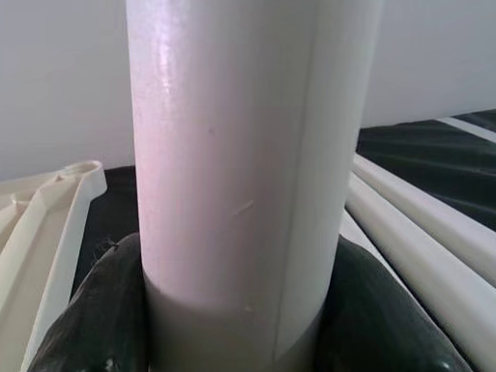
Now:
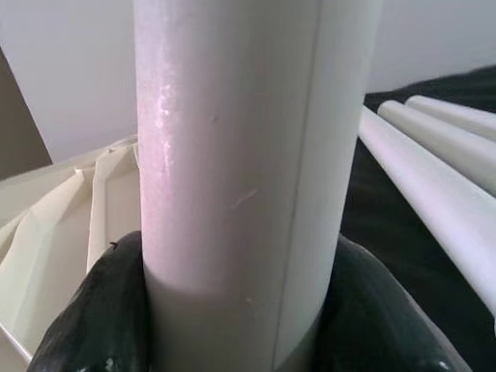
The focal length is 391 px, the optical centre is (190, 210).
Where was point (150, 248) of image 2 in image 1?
on the gripper
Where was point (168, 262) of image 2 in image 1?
on the gripper
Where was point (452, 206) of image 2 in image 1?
hidden
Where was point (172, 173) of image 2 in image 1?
moved
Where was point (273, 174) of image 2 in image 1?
moved
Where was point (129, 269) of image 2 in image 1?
on the gripper
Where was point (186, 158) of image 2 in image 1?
moved
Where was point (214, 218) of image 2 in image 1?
moved
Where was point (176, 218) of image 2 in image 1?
moved
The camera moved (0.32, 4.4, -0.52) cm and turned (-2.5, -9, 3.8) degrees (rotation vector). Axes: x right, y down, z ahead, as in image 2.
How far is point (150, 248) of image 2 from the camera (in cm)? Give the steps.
Match in image 1: it moves with the camera, so can't triangulate
Depth ≈ 6.9 cm
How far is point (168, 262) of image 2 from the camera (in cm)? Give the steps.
Match in image 1: it moves with the camera, so can't triangulate
Depth ≈ 6.6 cm
